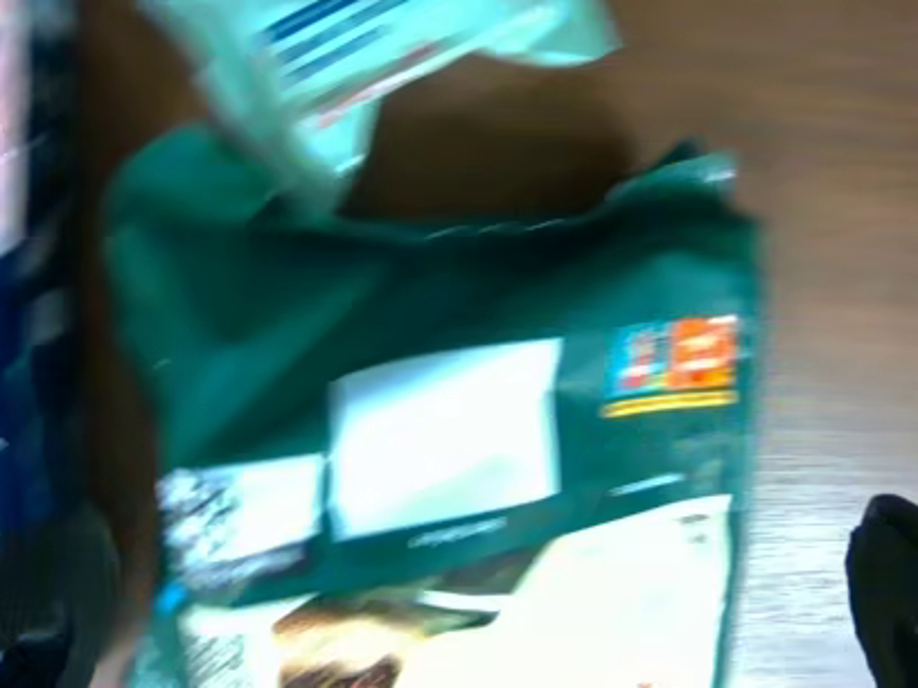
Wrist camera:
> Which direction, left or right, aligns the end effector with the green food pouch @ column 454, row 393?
Left.
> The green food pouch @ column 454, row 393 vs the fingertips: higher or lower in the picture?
Higher.
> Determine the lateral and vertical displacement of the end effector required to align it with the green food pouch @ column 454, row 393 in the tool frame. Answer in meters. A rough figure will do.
Left 0.01m, down 0.04m.
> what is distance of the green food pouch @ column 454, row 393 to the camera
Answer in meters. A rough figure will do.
0.19m.
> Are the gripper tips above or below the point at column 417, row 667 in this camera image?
Above.
